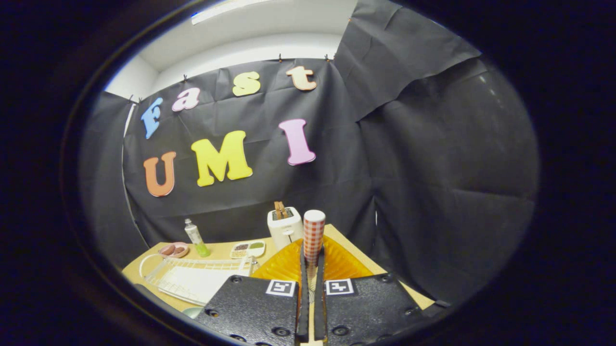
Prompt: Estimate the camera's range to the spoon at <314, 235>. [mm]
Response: about 101 mm

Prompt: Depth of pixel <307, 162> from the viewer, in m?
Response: about 0.88 m

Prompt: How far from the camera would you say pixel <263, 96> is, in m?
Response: about 0.83 m

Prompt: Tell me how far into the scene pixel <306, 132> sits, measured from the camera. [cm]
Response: about 88 cm

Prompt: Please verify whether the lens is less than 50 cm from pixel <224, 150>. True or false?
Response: false

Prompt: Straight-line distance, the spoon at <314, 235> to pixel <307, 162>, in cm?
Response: about 79 cm

